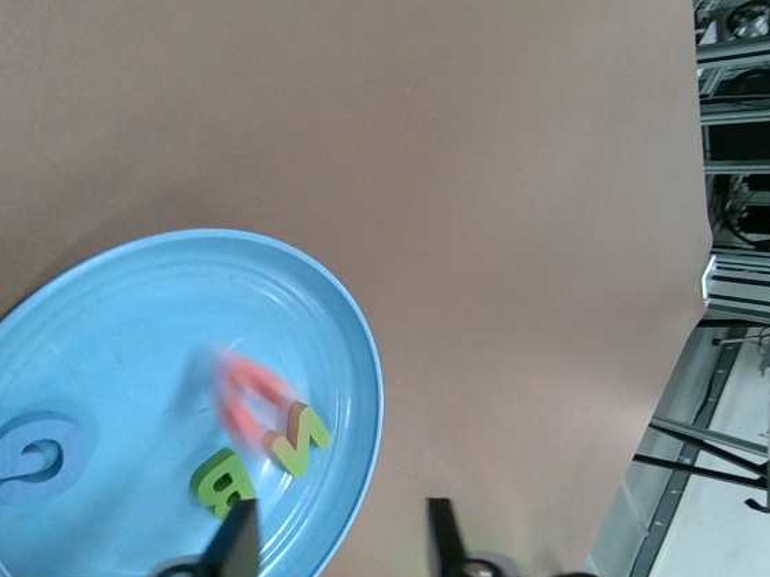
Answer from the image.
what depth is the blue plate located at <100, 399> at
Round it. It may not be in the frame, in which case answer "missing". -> 21 cm.
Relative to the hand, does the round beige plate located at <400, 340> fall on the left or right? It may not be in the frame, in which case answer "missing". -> missing
